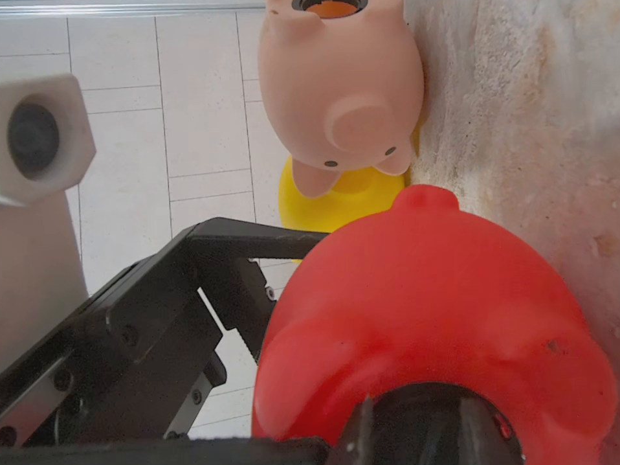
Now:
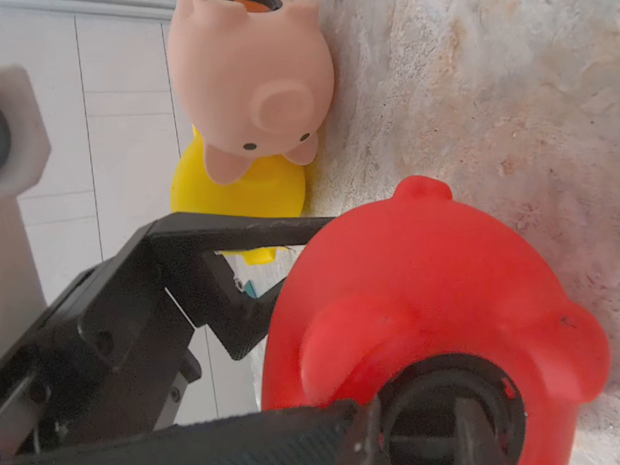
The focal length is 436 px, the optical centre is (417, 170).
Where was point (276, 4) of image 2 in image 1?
[361, 4]
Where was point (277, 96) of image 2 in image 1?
[351, 113]
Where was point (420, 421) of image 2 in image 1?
moved
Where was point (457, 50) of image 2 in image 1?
[545, 69]
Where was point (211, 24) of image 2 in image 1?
[284, 39]
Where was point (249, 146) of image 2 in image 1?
[330, 163]
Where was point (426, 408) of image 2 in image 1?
moved
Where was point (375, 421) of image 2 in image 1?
on the gripper
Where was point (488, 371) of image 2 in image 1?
moved
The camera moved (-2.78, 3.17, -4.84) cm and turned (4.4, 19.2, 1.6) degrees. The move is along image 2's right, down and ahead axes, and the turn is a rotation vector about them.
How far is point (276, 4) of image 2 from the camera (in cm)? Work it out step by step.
Same point in image 1: (361, 4)
Lens distortion: small, but non-square pixels can throw off triangulation
Depth ~ 29.1 cm
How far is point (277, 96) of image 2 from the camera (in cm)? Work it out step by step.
Same point in image 1: (351, 113)
Lens distortion: small
Corrected for the turn = (351, 113) rotated by (-4.4, -19.2, -1.6) degrees = (187, 147)
Shift in x = 187 - 277 = -90 px
Pixels from centre = 187 - 417 = -230 px
Depth = (focal length * move right - pixels from centre * move ahead) / shift = (436 * (-2.78) - (-230) * (-4.84)) / (-90) = (-1212.08 - 1113.2) / (-90) = -2325.28 / (-90) = 25.8 cm
